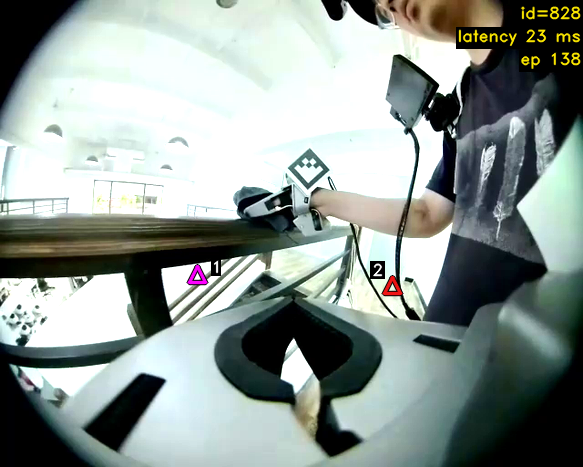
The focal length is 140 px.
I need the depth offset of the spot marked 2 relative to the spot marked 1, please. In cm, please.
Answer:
67 centimeters.
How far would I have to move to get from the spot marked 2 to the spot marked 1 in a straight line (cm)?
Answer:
324 centimeters.
